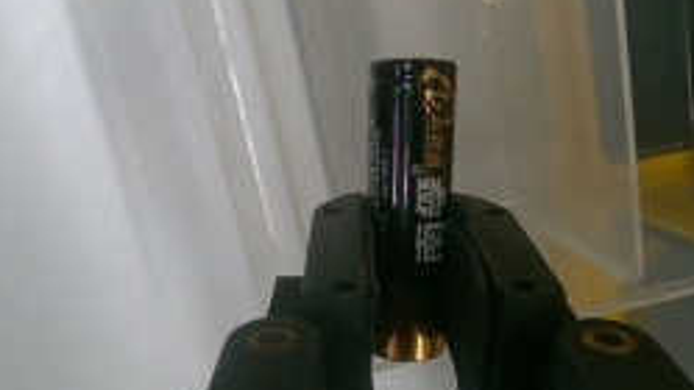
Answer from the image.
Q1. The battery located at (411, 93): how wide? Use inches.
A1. 0.5 inches or so.

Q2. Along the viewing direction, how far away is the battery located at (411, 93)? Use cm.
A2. Somewhere near 9.5 centimetres.

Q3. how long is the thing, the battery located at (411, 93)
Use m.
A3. Roughly 0.050 metres at its longest.

